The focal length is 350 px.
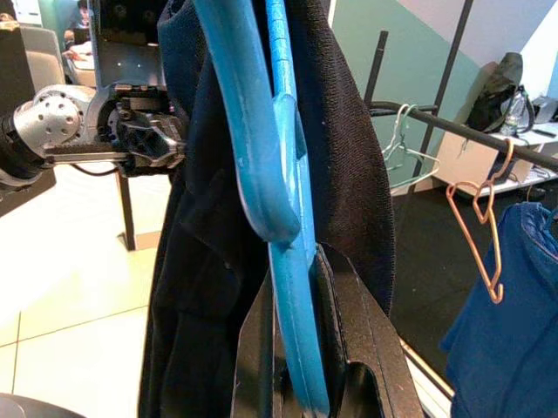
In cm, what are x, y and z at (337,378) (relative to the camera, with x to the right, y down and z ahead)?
(1.1, 3.2, 6.4)

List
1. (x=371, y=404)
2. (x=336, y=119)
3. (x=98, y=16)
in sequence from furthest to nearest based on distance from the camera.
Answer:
1. (x=98, y=16)
2. (x=336, y=119)
3. (x=371, y=404)

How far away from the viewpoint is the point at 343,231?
0.12m

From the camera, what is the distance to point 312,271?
0.08m

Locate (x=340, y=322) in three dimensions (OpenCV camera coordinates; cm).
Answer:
(1.2, 2.3, 7.0)

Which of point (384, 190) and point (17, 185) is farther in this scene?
point (17, 185)

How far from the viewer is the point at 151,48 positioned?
0.22 meters

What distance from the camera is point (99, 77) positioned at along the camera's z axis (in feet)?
0.74

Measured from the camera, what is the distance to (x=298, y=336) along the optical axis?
65 mm

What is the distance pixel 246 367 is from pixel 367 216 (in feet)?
0.25

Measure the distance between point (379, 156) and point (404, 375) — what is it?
0.260 feet

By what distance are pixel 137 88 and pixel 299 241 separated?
7.89 inches

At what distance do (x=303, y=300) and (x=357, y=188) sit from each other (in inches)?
2.59

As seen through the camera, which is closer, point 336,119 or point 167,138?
point 336,119

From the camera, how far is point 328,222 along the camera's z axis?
122 mm

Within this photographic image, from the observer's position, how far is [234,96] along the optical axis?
0.183ft

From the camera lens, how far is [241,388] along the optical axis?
63 mm

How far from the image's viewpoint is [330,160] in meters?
0.12

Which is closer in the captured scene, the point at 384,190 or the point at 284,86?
the point at 284,86

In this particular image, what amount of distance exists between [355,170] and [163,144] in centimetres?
12.6

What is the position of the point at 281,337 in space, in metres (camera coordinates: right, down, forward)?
(0.001, 0.025, 0.068)

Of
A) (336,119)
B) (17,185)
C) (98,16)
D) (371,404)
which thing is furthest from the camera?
(17,185)

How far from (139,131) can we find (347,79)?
145mm
